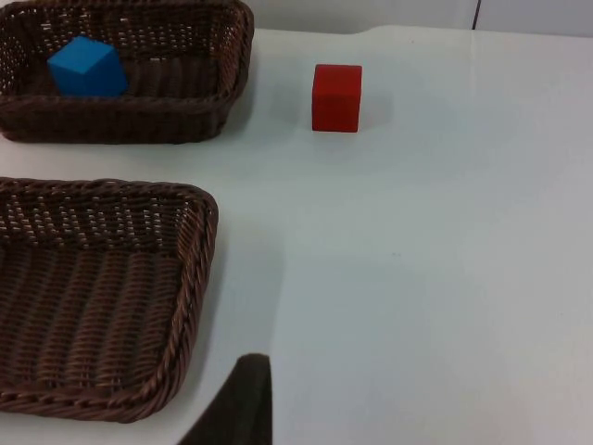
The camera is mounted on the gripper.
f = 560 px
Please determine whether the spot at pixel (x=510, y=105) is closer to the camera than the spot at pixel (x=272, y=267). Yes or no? No
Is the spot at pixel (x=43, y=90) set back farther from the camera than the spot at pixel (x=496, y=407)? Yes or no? Yes
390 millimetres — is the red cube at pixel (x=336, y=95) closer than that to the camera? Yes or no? No
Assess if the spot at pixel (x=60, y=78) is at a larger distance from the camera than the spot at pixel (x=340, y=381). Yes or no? Yes
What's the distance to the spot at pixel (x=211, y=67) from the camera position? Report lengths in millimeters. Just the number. 653
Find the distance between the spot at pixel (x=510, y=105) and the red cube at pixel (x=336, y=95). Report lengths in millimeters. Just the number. 200
